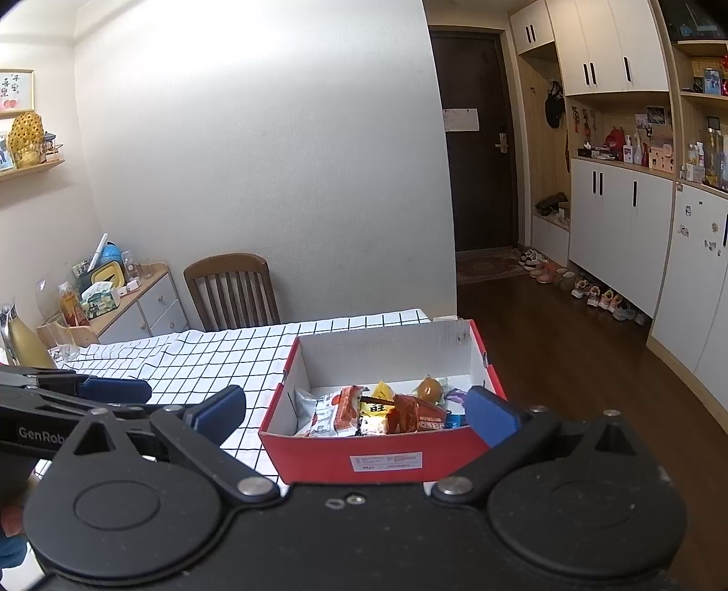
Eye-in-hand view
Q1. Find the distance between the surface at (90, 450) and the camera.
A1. about 62 mm

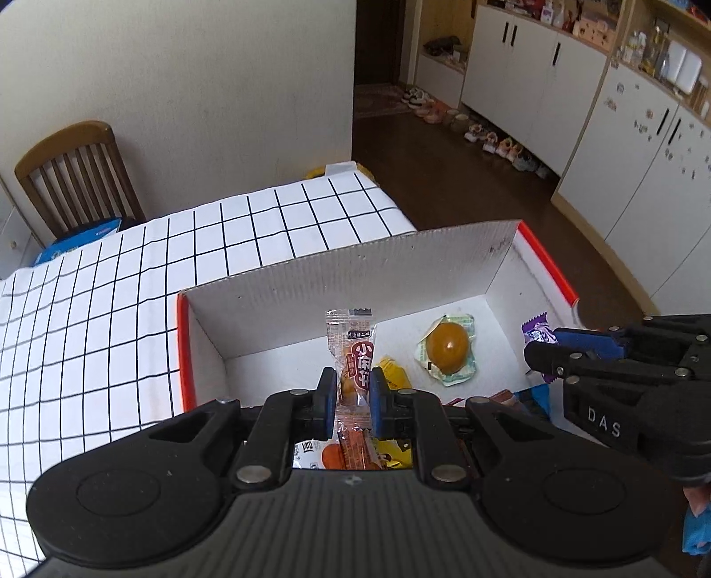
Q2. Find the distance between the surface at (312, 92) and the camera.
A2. about 941 mm

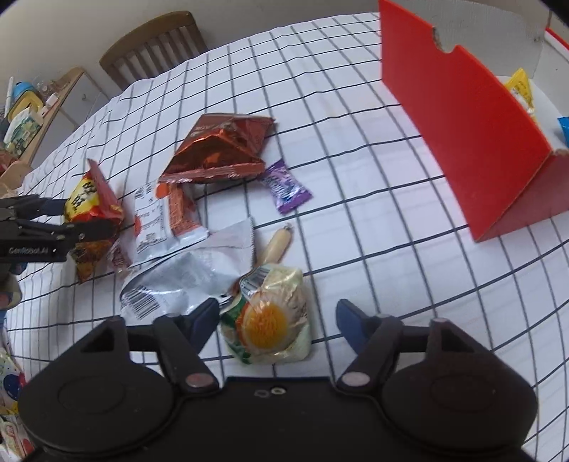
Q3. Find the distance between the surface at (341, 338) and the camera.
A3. about 163 mm

